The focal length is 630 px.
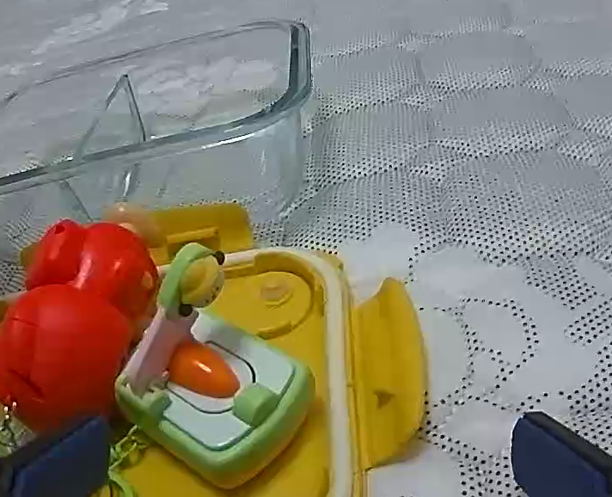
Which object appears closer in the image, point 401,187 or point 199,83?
point 401,187

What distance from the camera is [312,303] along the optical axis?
0.238m

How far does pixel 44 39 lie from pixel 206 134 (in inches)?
18.70

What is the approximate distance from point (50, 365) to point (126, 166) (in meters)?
0.109

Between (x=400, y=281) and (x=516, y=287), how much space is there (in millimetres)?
44

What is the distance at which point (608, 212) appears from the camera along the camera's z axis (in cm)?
24.6

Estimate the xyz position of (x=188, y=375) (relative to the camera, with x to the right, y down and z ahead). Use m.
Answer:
(-0.036, 0.039, 0.191)

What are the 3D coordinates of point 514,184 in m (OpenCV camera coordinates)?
(0.092, -0.029, 0.273)

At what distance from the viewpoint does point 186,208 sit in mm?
275

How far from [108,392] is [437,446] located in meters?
0.107

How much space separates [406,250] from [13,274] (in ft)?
0.653

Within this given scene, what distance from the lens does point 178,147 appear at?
0.844 ft

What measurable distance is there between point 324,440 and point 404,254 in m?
0.090

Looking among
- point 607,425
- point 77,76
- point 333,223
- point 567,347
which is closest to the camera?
point 607,425

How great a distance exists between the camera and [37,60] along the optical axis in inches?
22.74

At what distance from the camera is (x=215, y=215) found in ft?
0.896

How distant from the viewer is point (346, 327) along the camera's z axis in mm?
225

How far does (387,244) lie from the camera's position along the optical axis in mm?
260

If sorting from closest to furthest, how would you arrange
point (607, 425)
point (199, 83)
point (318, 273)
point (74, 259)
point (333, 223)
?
point (607, 425) < point (74, 259) < point (318, 273) < point (333, 223) < point (199, 83)

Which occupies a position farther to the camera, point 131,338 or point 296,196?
point 296,196

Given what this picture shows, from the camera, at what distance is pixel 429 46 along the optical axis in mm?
396

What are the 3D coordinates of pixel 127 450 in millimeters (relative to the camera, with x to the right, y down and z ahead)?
(-60, 67, 201)

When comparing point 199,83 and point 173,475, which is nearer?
point 173,475
